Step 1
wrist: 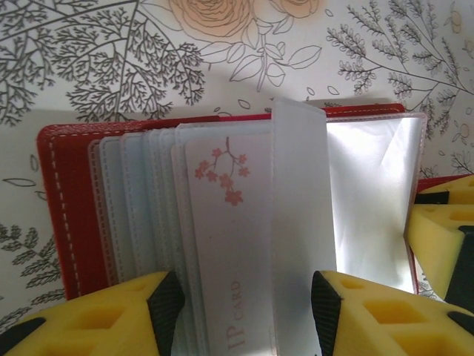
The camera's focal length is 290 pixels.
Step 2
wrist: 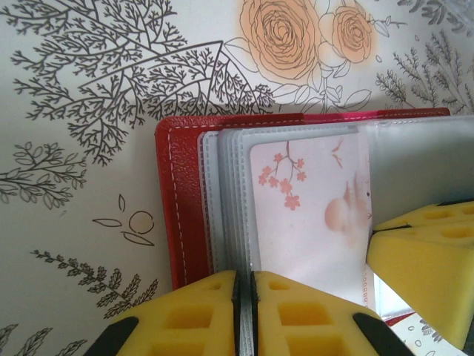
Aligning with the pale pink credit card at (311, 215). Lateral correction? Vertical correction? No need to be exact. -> Right by 2 centimeters / up by 2 centimeters
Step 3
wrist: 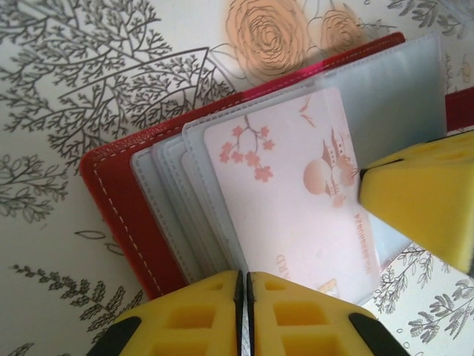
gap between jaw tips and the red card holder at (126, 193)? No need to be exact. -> 5 centimeters
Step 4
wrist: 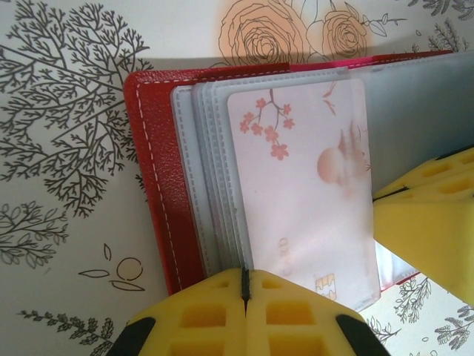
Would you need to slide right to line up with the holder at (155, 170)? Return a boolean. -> False
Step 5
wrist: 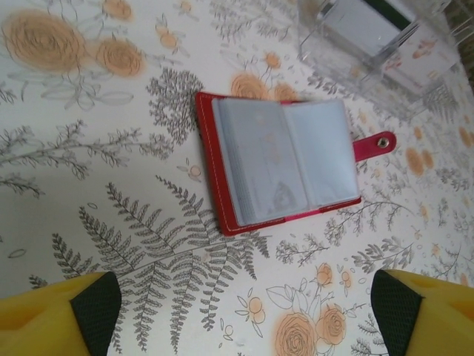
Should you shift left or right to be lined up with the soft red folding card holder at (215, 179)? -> Left
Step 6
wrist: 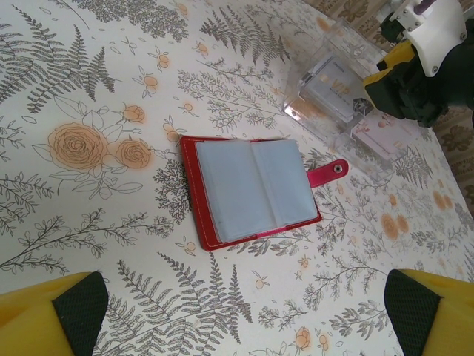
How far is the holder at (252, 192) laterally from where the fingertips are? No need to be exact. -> Right by 1 centimeter
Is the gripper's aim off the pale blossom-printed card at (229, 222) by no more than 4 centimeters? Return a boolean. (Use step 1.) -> True
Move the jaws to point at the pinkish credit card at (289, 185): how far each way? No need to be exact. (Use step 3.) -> Right by 1 centimeter / up by 3 centimeters
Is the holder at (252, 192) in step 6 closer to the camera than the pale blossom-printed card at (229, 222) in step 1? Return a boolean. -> False
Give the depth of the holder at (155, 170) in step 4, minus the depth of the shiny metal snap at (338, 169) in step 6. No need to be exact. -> -25 centimeters
